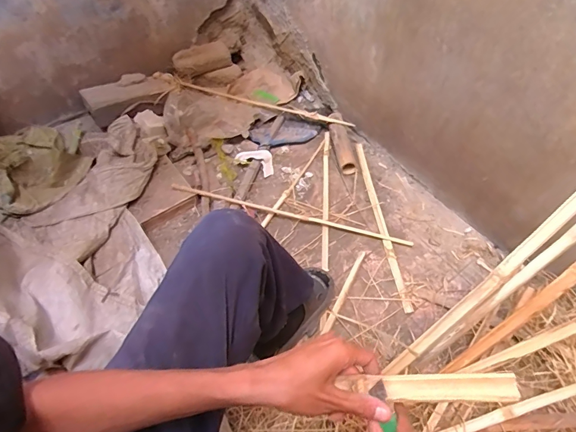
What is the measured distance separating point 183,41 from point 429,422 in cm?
145.5

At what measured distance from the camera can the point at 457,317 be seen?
0.76m

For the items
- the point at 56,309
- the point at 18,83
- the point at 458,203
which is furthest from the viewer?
the point at 18,83

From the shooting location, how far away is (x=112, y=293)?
1.06 meters

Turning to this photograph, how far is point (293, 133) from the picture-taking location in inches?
54.55

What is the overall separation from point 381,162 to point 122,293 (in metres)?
0.88

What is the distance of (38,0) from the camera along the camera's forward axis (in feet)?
3.86

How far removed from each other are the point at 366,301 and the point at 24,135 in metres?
1.19

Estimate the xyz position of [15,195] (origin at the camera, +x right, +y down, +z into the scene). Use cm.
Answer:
(-77.3, -5.9, 116.7)

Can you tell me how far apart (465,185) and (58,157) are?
126.1cm

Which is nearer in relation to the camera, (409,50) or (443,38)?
(443,38)

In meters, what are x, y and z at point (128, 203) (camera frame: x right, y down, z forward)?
(-0.467, -0.036, 1.185)

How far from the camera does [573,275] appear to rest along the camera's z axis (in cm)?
68.6

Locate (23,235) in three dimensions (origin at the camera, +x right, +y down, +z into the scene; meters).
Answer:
(-0.706, 0.054, 1.096)

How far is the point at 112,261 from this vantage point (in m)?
1.10

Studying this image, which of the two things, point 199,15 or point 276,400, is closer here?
point 276,400

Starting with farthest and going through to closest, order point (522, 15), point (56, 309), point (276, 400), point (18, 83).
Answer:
point (18, 83) > point (56, 309) > point (522, 15) > point (276, 400)

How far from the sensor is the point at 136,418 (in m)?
0.41

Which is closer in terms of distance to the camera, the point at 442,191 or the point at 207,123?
the point at 442,191

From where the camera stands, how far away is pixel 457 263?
105.7cm

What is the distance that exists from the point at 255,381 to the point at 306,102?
124.3 cm

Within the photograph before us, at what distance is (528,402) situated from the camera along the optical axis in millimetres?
787

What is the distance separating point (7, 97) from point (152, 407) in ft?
4.30
